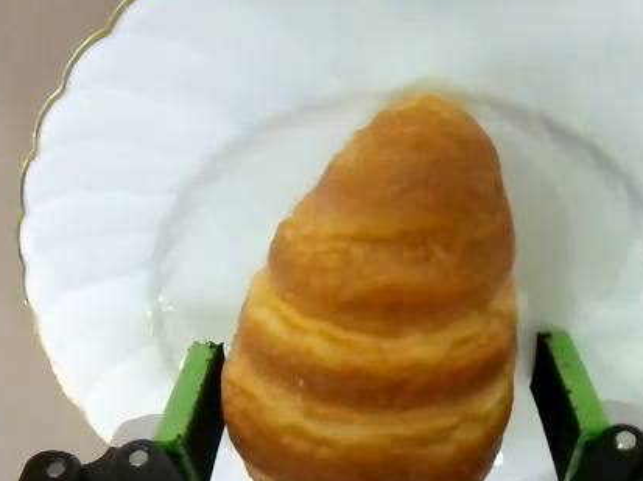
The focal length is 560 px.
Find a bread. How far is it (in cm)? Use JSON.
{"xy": [385, 280], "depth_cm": 10.2}
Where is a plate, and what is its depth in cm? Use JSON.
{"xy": [632, 94], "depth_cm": 10.2}
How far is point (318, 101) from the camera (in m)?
0.115
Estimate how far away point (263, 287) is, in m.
0.119
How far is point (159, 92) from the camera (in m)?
0.116
